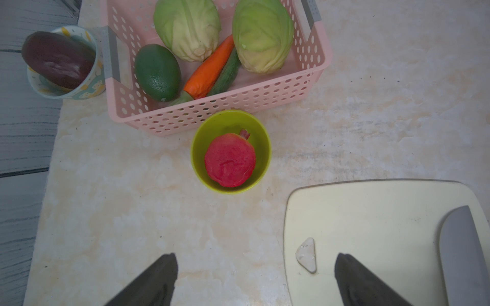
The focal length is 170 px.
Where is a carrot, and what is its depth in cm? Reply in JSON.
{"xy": [201, 81], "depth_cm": 27.3}
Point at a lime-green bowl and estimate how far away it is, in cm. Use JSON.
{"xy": [227, 121], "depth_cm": 25.5}
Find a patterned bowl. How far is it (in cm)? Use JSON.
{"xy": [92, 86], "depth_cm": 27.8}
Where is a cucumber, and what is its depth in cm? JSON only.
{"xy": [228, 73], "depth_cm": 28.3}
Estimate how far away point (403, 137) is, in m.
0.27
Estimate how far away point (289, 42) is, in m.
0.25
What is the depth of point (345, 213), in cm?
25.4
